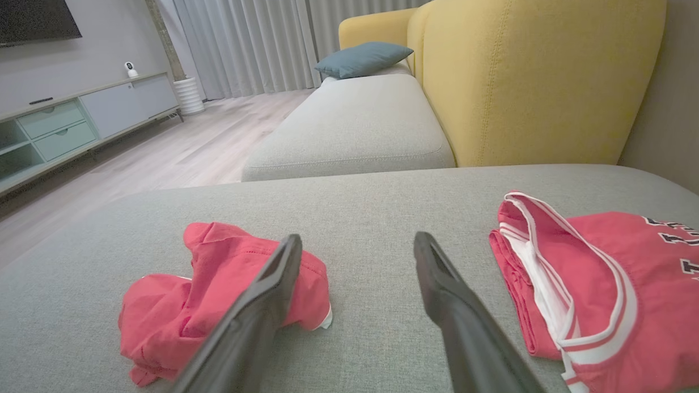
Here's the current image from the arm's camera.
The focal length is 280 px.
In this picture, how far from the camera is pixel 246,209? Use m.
Roughly 0.439 m.
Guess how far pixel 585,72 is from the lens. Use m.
About 0.474 m.
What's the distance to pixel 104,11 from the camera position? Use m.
Its depth is about 2.540 m.
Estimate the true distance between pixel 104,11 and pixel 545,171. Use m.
Close to 3.659 m.
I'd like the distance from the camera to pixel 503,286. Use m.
Roughly 0.251 m.
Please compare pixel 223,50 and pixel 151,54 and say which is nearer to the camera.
Pixel 151,54, I think.
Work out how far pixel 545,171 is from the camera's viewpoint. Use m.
Roughly 0.447 m.
